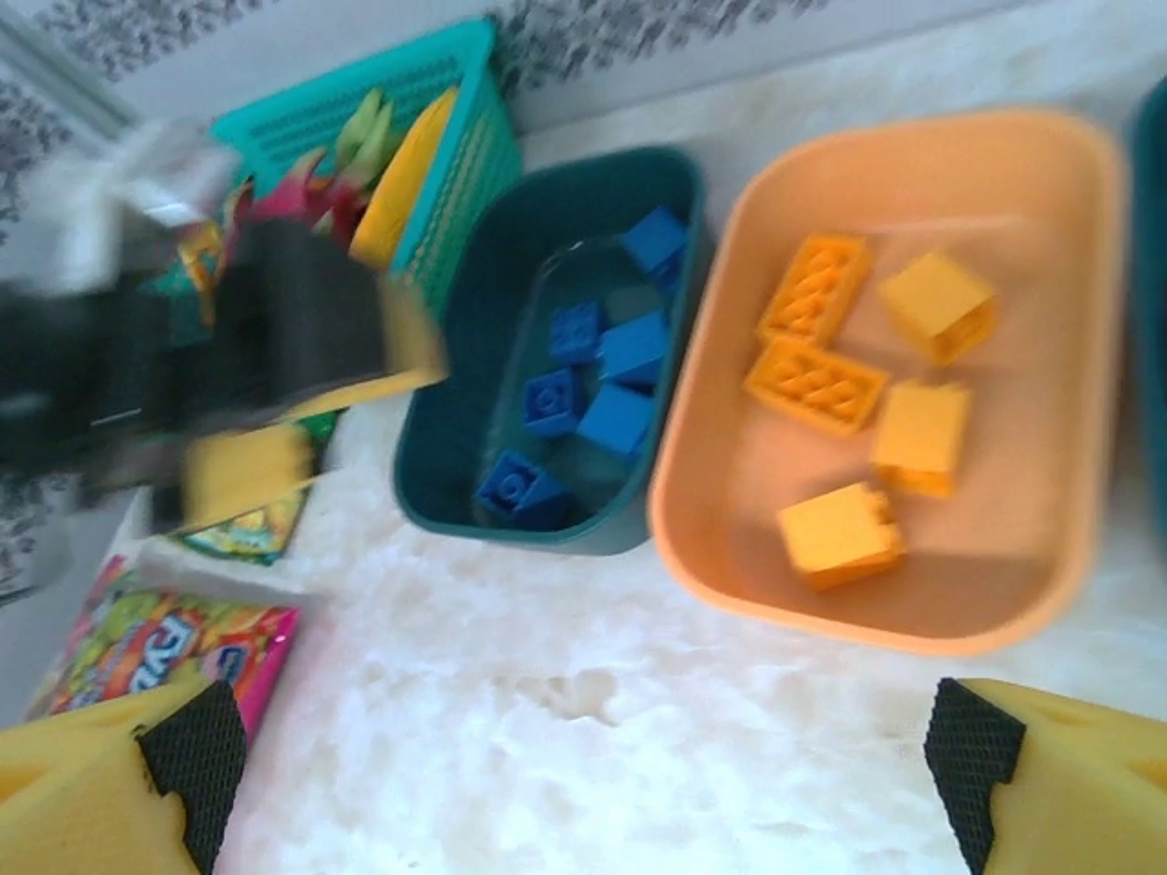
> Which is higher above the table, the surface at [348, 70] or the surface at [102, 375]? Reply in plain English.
It's the surface at [102, 375].
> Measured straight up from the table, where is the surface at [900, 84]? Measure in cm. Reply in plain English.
It's 0.0 cm up.
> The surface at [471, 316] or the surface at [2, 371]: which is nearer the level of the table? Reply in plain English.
It's the surface at [471, 316].
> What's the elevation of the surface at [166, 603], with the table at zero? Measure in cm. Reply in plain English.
It's 3.9 cm up.
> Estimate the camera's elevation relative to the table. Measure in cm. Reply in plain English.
The camera is at 34.0 cm.
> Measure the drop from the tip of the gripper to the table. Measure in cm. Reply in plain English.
The tips are 25.2 cm up.
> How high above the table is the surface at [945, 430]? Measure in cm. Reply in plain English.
Its height is 3.5 cm.
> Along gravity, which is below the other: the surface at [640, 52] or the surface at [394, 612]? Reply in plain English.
It's the surface at [394, 612].
